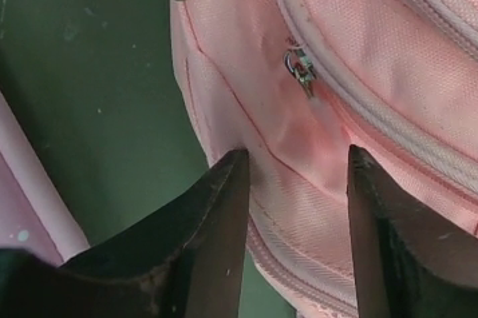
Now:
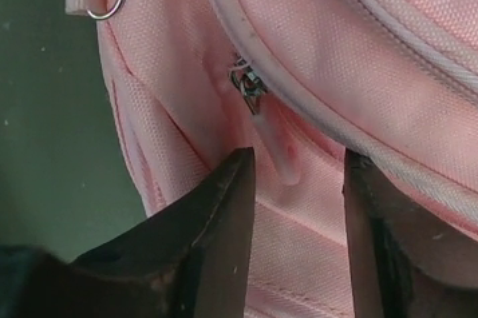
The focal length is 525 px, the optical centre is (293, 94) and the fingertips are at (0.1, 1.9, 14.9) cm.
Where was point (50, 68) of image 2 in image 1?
[139, 63]
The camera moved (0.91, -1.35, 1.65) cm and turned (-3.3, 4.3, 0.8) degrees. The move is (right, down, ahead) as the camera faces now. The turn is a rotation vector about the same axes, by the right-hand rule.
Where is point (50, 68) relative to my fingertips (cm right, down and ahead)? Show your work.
In image 1: (139, 63)
Lens distortion: small
Corrected for the turn = (139, 63) rotated by (3.3, -4.3, -0.8) degrees = (94, 34)
Parallax in x = 94 - 50 = 44 px
Pixels from centre = 94 - 293 = -199 px
Depth = (focal length · move right - pixels from centre · move ahead) / parallax = (525 · 0.91 - (-199) · 1.65) / 44 = (477.75 - (-328.35)) / 44 = 806.1 / 44 = 18.3 cm
Right of the camera = (x - centre x) · depth / focal length = (50 - 293) · 18.3 / 525 = -8.5 cm
Down from the camera = (y - centre y) · depth / focal length = (68 - 94) · 18.3 / 525 = -0.9 cm
From the fingertips = (right, down, depth) - fingertips = (-8.5, -0.9, 18.3) - (0.1, 1.9, 14.9) = (-8.6, -2.8, 3.4) cm
Is that point where the fingertips would close? no
